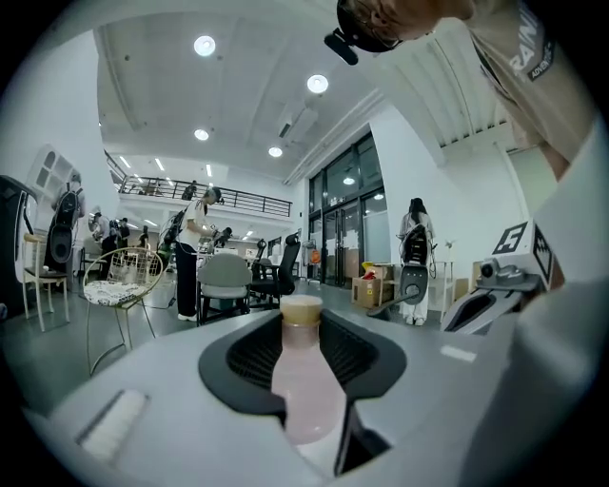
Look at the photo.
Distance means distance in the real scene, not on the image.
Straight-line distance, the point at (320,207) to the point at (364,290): 3.89 m.
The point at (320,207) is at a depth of 5.47 m.
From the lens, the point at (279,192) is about 6.40 m away.
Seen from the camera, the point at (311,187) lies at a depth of 6.13 m.
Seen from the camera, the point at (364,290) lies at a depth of 2.24 m.
